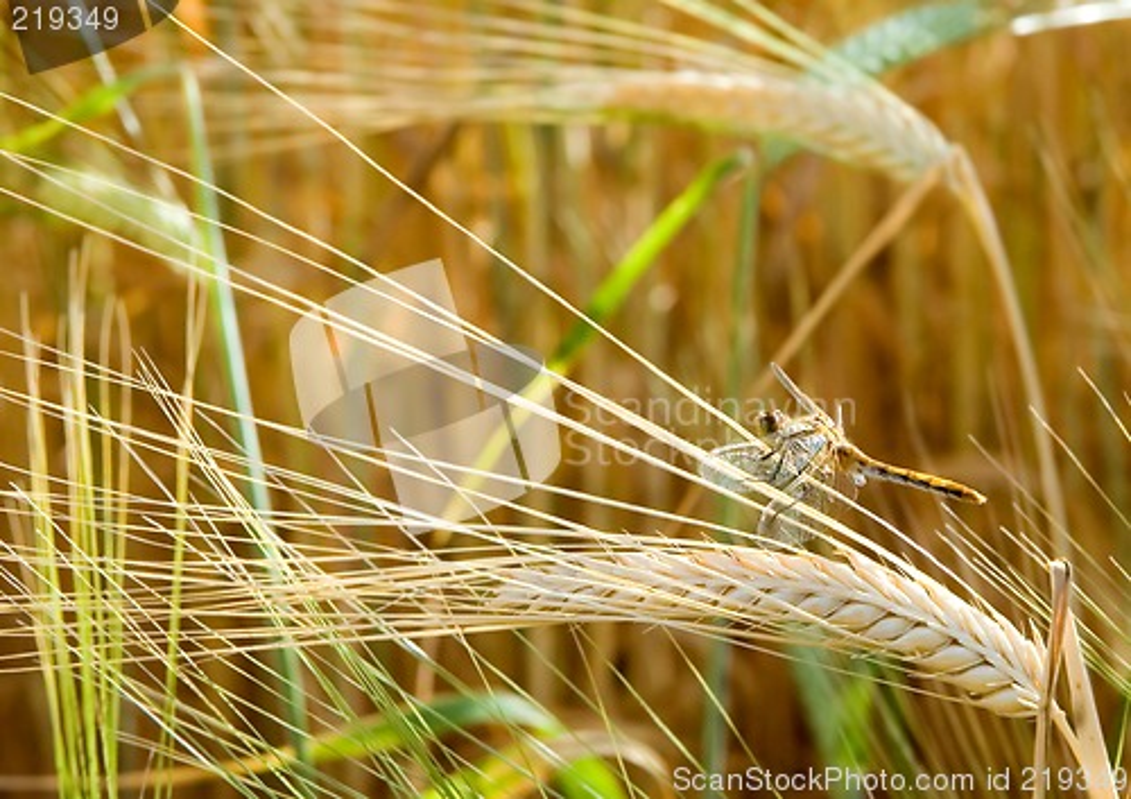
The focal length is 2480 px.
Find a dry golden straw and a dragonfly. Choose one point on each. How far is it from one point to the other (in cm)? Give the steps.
Dry golden straw: at (797, 603), depth ~ 33.8 cm
Dragonfly: at (808, 465), depth ~ 38.9 cm
Gap across the image ~ 1.9 cm
Depth gap = 38.9 - 33.8 = 5.1 cm
Total distance = sqrt(gap across the image**2 + depth gap**2) = sqrt(1.9**2 + 5.1**2) = 5.4 cm
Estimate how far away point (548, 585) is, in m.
0.336
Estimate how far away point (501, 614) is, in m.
0.338
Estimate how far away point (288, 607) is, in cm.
35.0
